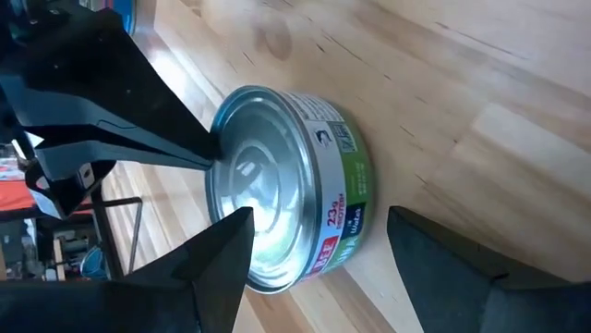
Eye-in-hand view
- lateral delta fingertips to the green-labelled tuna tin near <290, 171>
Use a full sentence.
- Lining my fingers up with the green-labelled tuna tin near <290, 171> takes a sideways move of 0.5 in to the left.
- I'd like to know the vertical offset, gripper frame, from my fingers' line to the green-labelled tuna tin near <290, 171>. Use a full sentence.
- In the wrist view, the vertical jog that puts the tool tip in line with the green-labelled tuna tin near <290, 171> is 0.7 in up.
